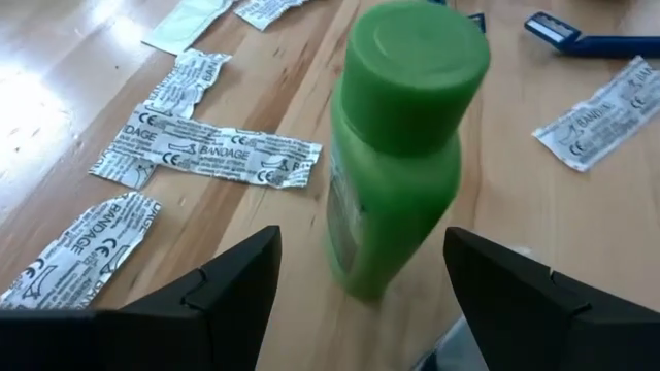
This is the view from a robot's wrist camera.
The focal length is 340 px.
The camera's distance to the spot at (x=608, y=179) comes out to 6.2 inches.
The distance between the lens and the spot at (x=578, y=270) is 5.3 inches.
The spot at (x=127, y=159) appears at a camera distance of 6.0 inches.
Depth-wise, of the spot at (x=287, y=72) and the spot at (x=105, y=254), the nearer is the spot at (x=105, y=254).
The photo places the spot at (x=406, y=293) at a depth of 5.1 inches.
